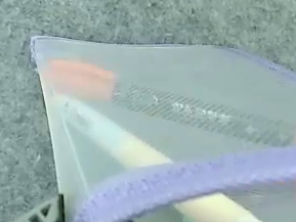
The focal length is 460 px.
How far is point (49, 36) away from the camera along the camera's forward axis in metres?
0.29

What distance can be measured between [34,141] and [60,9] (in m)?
0.09

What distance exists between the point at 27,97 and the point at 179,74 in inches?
3.73

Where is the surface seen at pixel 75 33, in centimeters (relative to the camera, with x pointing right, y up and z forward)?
(-4.7, 5.0, 29.6)

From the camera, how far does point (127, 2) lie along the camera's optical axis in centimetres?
31.3

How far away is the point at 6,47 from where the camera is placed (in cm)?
27.8

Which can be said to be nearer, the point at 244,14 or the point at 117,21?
the point at 117,21

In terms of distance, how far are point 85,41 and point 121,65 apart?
0.03 meters

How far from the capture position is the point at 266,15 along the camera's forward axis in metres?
0.35

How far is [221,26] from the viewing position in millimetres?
337

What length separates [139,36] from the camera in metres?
0.31

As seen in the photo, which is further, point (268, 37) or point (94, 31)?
point (268, 37)

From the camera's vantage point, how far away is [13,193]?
267 millimetres

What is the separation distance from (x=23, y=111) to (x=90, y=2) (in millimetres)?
85

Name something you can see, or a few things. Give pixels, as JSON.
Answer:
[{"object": "cream pen", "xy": [226, 219]}]

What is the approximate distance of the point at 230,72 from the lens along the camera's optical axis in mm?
309

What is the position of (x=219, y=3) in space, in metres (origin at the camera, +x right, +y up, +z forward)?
(0.050, 0.076, 0.339)

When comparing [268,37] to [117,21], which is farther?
[268,37]
